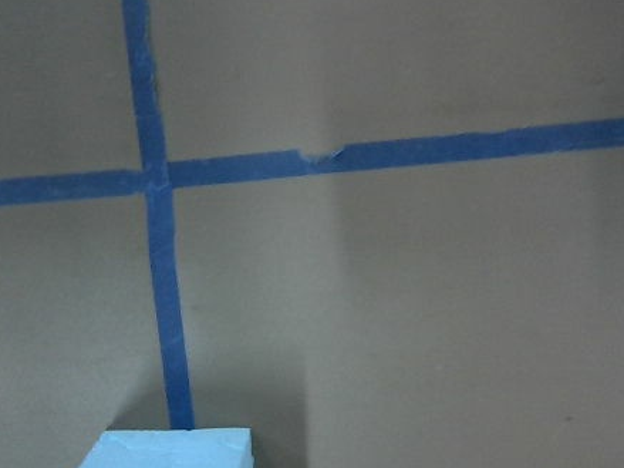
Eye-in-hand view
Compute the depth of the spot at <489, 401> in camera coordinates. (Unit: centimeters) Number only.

26.0

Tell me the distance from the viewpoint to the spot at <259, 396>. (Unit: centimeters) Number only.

26.2

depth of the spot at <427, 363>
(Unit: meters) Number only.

0.258

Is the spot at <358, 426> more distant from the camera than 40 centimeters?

No

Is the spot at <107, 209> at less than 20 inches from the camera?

Yes

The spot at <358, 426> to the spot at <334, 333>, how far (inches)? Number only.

1.6

